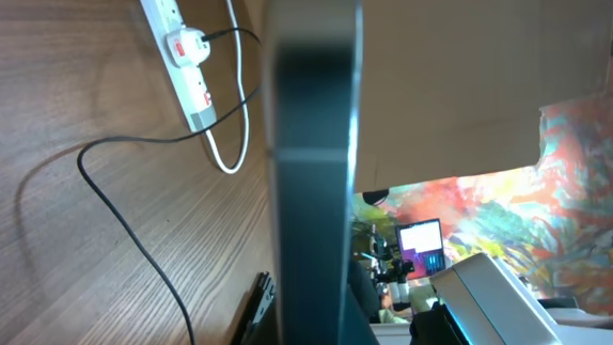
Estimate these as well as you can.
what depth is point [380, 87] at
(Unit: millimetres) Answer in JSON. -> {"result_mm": 880}
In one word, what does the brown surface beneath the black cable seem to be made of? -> Wood
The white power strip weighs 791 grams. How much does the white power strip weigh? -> The white power strip weighs 791 grams.
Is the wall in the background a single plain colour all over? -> No, the wall is covered in a mix of bright colours.
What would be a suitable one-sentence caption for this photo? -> A tilted view shows a white power strip and cables on a brown surface, with a blurred dark slab in front and a colourful wall behind.
